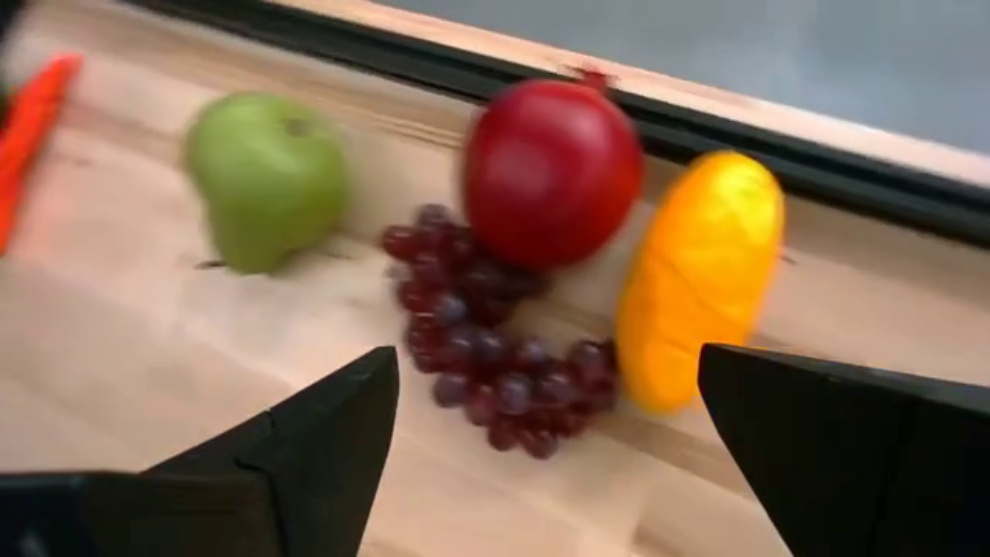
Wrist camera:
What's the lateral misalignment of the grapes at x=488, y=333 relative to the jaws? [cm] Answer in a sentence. The lateral move that lines the hand up with the grapes at x=488, y=333 is 1.8 cm left.
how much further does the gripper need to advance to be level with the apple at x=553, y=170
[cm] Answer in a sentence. The forward offset of the apple at x=553, y=170 from the gripper's fingertips along the approach axis is 9.7 cm.
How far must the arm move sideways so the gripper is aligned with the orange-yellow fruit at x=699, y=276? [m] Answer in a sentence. The left-right offset of the orange-yellow fruit at x=699, y=276 with respect to the end effector is 0.062 m right.
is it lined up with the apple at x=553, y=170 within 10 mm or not no
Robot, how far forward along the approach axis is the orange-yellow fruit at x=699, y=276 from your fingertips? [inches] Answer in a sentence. Looking down the gripper's axis, the fingertips are behind the orange-yellow fruit at x=699, y=276 by 3.1 in.
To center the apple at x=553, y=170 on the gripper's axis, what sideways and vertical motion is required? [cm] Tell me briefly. It's 0.8 cm right and 2.7 cm up.
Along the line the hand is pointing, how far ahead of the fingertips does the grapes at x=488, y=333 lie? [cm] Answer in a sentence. To be level with the grapes at x=488, y=333, the gripper must still advance 9.9 cm.
